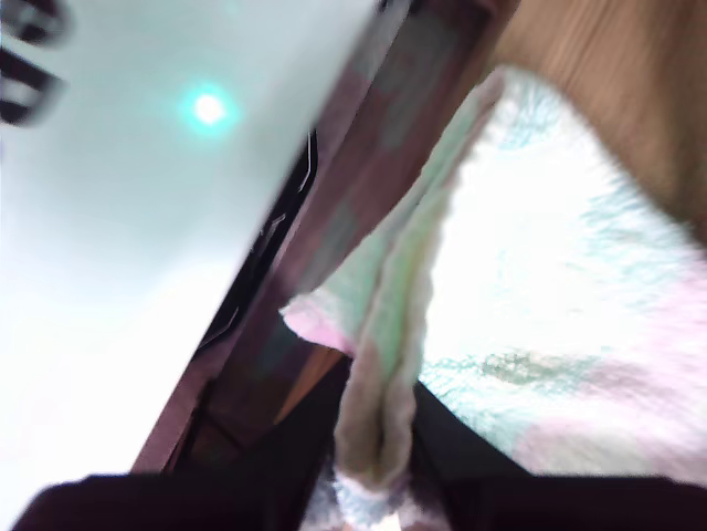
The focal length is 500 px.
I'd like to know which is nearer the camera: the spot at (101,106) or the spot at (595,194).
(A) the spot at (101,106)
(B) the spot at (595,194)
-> (A) the spot at (101,106)
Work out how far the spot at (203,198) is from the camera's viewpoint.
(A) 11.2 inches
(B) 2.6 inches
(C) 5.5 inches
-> (C) 5.5 inches
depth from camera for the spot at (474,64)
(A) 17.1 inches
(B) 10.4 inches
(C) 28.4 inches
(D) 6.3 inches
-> (D) 6.3 inches
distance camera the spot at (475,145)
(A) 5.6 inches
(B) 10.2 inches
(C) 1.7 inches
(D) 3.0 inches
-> (A) 5.6 inches
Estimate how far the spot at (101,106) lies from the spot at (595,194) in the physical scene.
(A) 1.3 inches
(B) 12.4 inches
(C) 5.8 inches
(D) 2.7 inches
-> (C) 5.8 inches
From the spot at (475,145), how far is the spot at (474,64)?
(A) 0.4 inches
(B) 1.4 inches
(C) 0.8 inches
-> (B) 1.4 inches
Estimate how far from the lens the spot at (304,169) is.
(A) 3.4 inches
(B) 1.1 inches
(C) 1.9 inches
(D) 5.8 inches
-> (D) 5.8 inches
